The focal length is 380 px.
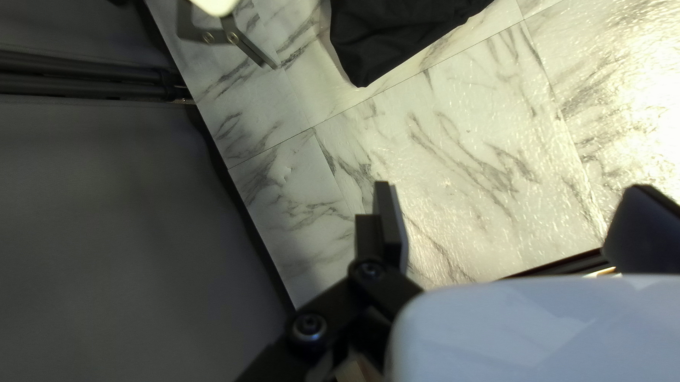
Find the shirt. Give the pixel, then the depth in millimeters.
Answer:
(397, 39), 492 millimeters

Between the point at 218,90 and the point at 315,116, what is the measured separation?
0.158m

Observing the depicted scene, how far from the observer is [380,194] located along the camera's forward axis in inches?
5.37

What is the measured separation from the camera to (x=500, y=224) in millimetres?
530

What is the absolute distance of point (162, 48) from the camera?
1.970 ft

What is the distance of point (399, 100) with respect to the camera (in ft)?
1.737

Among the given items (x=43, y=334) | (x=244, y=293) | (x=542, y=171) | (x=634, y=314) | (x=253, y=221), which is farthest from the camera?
(x=253, y=221)

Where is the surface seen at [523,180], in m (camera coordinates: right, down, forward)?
(0.238, -0.028, 0.511)

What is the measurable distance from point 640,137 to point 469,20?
25.2 centimetres

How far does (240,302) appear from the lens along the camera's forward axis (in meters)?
0.548

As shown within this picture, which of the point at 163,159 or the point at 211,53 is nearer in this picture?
the point at 163,159

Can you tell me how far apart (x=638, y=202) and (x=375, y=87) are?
43.3 centimetres

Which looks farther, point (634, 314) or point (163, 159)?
point (163, 159)

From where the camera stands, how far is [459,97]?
51.0cm

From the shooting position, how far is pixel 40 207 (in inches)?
14.23

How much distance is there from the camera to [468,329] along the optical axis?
0.239 feet

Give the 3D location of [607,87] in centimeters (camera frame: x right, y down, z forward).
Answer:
(31.9, -13.8, 46.7)

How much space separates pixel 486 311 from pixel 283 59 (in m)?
0.542
